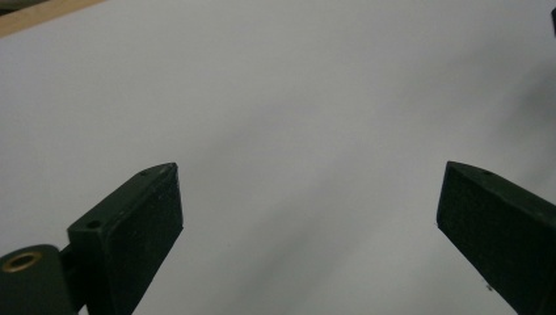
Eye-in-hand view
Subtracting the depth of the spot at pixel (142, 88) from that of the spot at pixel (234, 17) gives 6.2 centimeters.
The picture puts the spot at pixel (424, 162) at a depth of 19.7 centimeters.
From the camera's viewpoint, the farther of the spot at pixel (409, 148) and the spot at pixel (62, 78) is the spot at pixel (62, 78).
